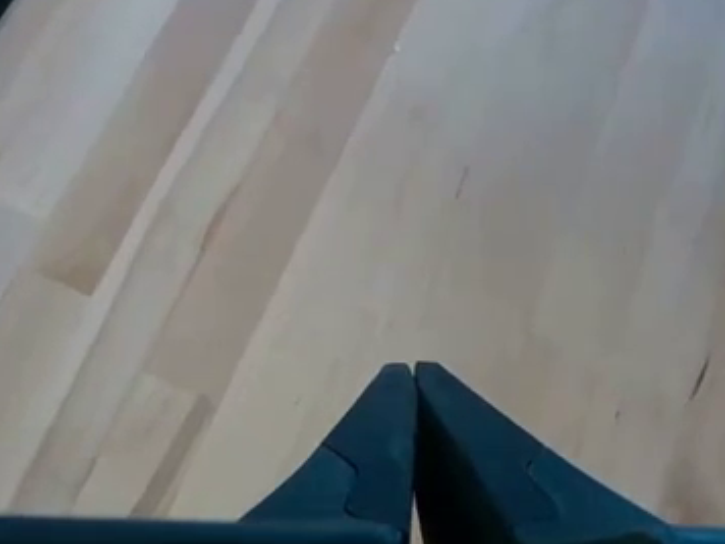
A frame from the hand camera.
### Give me the depth of the spot at (192, 449). (Unit: centimetres)
35.1

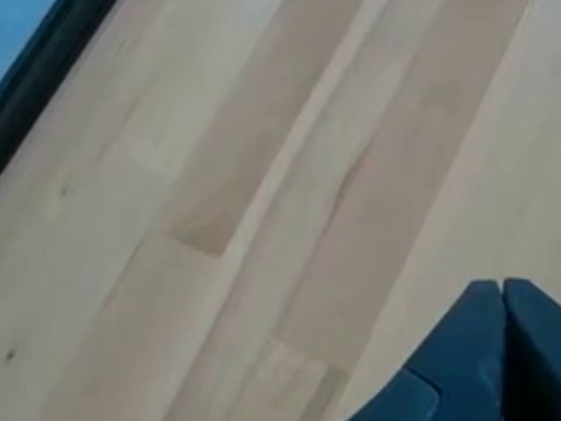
### Give me the depth of the spot at (18, 101). (Unit: centimetres)
45.6

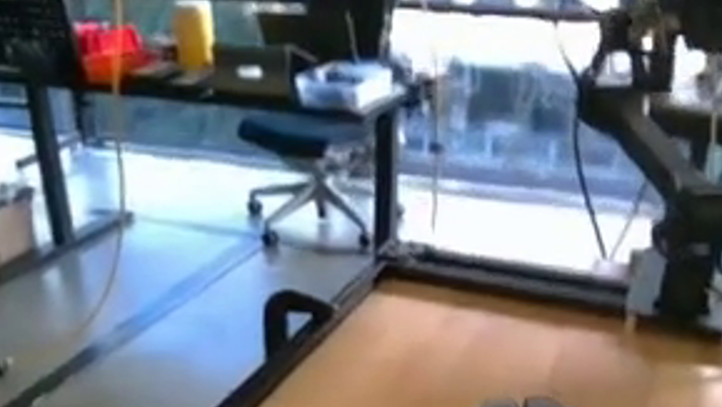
### Give me the depth of the spot at (51, 225). (Unit: centimetres)
329.9

